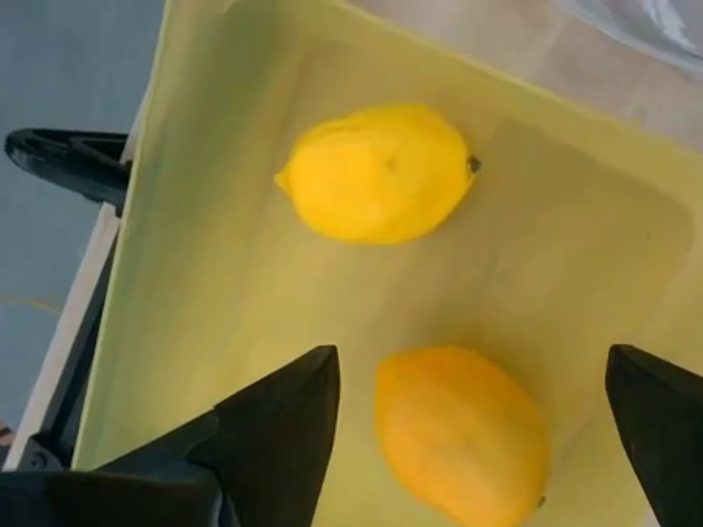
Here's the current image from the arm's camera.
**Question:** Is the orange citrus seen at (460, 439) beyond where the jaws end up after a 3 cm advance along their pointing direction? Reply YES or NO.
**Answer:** YES

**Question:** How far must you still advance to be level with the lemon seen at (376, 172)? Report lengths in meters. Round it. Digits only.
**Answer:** 0.07

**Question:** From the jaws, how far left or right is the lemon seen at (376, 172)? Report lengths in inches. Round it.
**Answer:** left 1

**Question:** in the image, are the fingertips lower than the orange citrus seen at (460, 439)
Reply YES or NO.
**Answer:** NO

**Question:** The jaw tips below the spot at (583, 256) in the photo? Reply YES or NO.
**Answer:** YES

